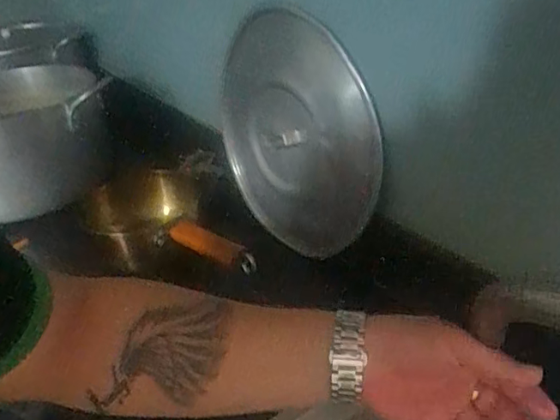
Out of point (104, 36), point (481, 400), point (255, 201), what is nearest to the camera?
point (481, 400)

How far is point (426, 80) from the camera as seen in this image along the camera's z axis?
1.834ft

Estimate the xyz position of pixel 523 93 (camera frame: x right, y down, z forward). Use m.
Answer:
(0.256, -0.122, 0.552)

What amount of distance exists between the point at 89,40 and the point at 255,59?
21.84 inches

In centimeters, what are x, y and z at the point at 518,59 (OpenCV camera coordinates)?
(21.6, -13.6, 47.7)

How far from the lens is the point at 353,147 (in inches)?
24.83

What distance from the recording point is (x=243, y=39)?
0.802 m

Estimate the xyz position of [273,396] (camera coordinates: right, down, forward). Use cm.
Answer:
(-0.5, 12.7, 36.4)

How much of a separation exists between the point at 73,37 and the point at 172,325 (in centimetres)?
103.3

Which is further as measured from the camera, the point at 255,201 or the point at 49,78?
the point at 49,78

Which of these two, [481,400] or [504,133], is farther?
[504,133]

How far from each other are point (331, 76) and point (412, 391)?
1.328ft

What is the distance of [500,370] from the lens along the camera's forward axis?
0.341 metres

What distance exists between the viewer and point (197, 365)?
1.166ft

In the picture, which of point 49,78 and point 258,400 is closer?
point 258,400

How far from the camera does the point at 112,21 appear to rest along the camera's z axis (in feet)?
3.601

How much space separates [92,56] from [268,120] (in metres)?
0.641

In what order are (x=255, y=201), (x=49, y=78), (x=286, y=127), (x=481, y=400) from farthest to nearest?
1. (x=49, y=78)
2. (x=255, y=201)
3. (x=286, y=127)
4. (x=481, y=400)

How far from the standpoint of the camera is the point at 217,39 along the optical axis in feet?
2.865

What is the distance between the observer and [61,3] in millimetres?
1161

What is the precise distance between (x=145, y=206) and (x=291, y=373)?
0.583m

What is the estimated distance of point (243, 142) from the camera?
2.642 ft

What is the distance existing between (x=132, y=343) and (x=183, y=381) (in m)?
0.042
